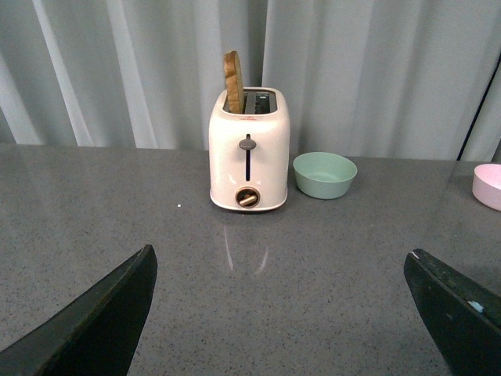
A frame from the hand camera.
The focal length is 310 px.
fingertips to the toaster seen at [249, 141], forward component along the tool axis only?
Answer:
13.4 inches or so.
Measure the sideways offset of the toaster seen at [249, 141] from the jaws.
Answer:
For the toaster seen at [249, 141]: 0.4 inches to the left.
